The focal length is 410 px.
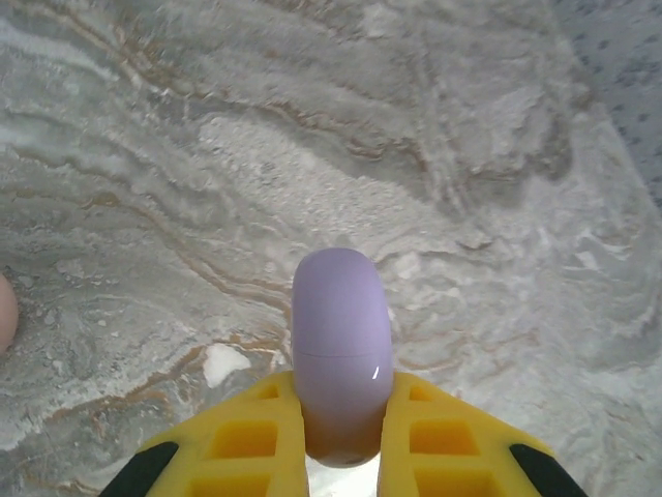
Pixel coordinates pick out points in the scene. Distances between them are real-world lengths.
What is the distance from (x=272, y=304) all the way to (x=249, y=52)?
0.156 meters

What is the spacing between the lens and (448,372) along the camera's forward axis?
25.8cm

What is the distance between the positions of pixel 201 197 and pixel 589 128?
47.9cm

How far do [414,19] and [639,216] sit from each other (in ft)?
1.204

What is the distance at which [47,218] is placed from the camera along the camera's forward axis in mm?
168

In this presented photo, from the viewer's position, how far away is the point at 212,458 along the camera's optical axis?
0.063 metres

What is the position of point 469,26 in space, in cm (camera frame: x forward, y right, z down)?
(40.2, 13.3, -22.2)

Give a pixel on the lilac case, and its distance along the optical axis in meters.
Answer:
[341, 342], 0.075 meters

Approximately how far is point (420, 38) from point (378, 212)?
0.186 m

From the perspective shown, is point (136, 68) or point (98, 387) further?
point (136, 68)

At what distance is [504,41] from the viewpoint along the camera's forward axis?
1.421ft

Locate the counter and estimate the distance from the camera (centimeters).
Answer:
[464, 154], 33.5 centimeters

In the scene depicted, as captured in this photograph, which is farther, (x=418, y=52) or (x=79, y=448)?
(x=418, y=52)

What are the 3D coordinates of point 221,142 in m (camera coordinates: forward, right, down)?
(0.221, -0.062, -0.058)

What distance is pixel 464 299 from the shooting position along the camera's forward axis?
0.286m

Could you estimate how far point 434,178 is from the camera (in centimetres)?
30.6

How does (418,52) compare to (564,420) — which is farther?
(418,52)

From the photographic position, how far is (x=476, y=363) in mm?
274

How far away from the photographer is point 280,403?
7.5 centimetres
